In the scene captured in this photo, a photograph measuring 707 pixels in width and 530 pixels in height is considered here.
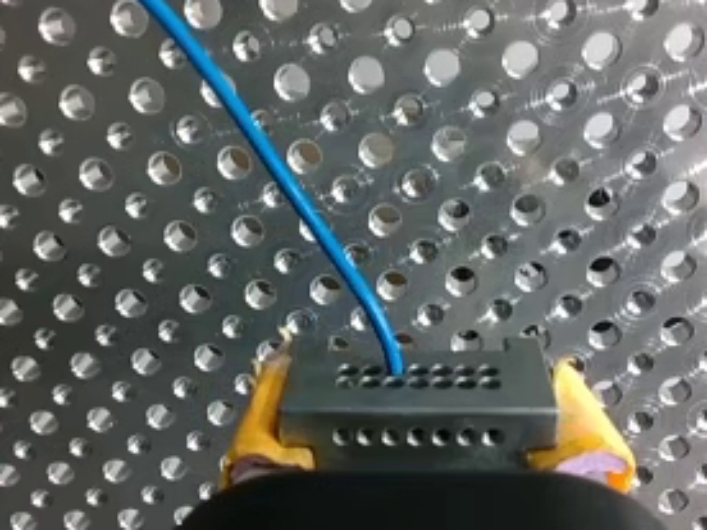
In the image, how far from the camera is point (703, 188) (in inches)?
7.96

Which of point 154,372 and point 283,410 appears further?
point 154,372

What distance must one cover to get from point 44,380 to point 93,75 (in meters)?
0.10

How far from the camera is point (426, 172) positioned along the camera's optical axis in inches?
8.32

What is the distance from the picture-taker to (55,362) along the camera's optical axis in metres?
0.25

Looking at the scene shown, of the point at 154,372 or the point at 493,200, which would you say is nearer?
the point at 493,200

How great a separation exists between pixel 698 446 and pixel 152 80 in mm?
192

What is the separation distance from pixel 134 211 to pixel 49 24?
53mm

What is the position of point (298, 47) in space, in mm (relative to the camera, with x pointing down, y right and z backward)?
(-57, -14, -204)

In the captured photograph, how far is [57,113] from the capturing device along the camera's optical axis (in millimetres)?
220

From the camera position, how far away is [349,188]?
0.22m

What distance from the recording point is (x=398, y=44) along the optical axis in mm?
200

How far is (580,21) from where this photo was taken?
192 mm

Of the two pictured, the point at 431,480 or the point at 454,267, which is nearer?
the point at 431,480

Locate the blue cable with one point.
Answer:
[283,172]

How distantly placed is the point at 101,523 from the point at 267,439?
0.18 meters

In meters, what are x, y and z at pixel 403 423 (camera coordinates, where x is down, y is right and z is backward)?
(0.024, 0.007, -0.114)

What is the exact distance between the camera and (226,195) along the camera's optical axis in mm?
222
